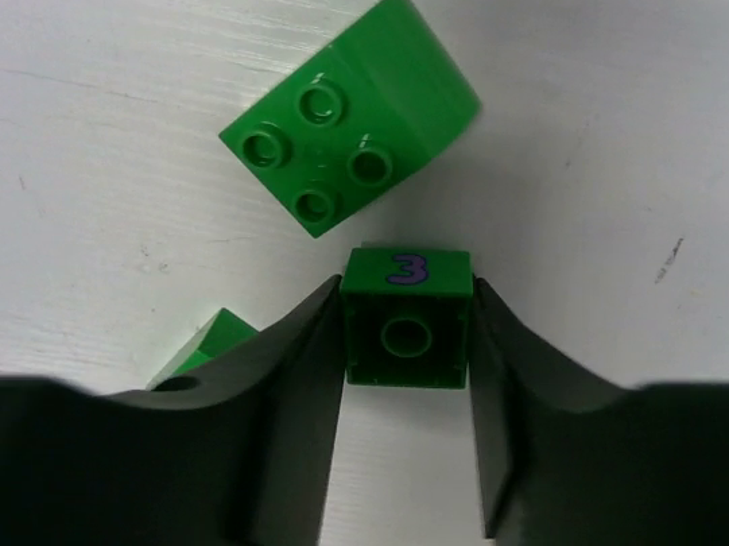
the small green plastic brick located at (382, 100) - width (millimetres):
31
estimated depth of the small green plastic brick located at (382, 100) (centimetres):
10.8
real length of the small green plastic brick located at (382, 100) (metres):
0.050
